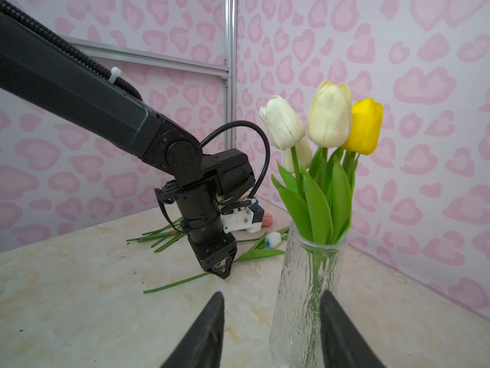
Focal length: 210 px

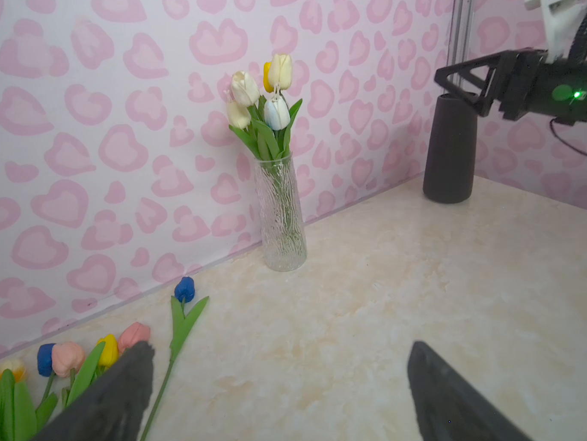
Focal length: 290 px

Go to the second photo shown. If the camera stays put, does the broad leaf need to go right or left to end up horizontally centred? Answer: Right.
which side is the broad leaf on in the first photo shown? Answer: Right.
